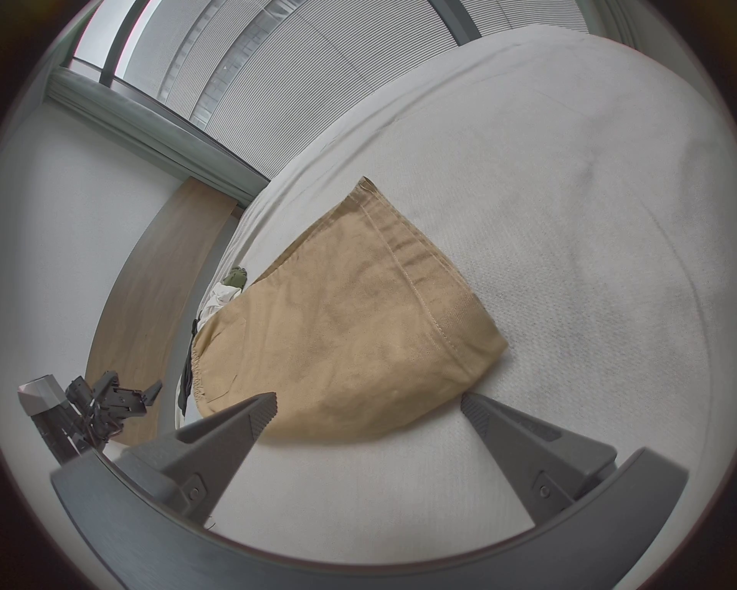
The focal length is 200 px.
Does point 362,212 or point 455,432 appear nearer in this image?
point 455,432

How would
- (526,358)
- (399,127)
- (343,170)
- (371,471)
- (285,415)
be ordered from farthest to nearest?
1. (343,170)
2. (399,127)
3. (285,415)
4. (371,471)
5. (526,358)

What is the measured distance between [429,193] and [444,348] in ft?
0.476

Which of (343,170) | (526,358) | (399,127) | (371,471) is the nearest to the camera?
(526,358)

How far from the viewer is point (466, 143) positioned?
16.3 cm

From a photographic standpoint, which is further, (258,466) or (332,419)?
(258,466)

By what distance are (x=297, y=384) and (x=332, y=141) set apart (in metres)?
0.646

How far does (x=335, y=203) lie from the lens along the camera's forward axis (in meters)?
0.282

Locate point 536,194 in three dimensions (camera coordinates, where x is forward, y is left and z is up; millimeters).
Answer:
(102, -115, 70)

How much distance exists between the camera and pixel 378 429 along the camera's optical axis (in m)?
0.102

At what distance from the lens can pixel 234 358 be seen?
0.244 metres

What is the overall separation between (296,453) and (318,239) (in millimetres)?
241

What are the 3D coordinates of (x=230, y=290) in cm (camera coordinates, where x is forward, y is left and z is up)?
(42.3, 33.4, 1.3)

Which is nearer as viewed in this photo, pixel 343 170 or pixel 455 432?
pixel 455 432

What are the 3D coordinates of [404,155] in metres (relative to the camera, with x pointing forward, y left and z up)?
(0.221, -0.047, 0.180)

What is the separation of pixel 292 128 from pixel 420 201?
3.797ft

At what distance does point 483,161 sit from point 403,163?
10.5 centimetres

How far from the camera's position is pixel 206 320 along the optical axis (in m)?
0.392

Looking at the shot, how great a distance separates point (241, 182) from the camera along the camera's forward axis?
100.5 cm

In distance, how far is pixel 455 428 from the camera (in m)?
0.086

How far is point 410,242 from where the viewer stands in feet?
0.480

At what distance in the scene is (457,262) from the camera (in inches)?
4.89

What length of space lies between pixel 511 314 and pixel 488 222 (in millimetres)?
67
